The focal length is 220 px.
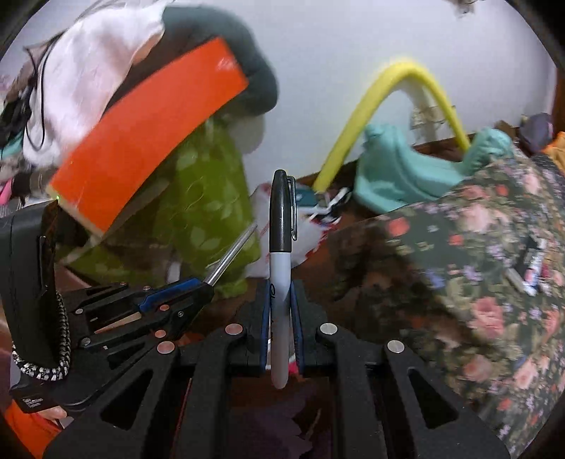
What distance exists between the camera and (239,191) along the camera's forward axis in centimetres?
44.3

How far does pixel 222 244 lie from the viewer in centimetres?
39.2

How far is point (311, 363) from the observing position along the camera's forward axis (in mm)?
64

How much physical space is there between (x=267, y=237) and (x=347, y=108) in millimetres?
556

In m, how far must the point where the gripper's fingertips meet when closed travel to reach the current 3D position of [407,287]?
0.195

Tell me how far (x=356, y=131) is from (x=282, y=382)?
824 millimetres

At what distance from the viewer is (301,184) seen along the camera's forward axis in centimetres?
92.4

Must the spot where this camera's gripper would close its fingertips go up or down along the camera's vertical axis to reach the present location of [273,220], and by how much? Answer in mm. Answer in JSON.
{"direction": "up", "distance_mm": 43}

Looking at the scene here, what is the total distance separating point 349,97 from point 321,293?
708mm

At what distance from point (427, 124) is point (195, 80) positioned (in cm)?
105.1

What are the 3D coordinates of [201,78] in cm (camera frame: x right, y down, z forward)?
(-9.0, -18.9, 20.5)

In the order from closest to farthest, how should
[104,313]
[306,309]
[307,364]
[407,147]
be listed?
[307,364] → [306,309] → [104,313] → [407,147]

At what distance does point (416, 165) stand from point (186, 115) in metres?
0.702

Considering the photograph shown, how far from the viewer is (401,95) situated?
0.634m

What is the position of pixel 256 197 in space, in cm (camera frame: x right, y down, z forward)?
(-5.8, -10.9, 66.2)

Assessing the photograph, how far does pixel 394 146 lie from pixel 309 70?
36.1 centimetres

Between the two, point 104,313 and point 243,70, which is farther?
point 243,70

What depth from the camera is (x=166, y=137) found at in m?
0.207

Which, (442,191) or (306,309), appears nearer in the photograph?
(306,309)

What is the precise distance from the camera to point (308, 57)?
513mm

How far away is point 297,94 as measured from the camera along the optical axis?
0.617m

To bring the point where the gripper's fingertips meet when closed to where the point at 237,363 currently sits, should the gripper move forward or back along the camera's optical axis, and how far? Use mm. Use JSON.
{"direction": "back", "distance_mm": 64}

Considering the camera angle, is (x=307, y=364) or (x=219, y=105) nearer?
(x=307, y=364)

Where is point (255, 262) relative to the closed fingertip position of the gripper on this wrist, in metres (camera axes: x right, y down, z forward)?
(-0.071, 0.065, 0.610)

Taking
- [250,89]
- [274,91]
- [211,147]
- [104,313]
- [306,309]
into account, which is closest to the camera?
[306,309]

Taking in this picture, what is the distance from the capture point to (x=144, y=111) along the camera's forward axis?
0.175 metres

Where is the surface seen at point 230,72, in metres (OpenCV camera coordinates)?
(-0.061, -0.213, 0.228)
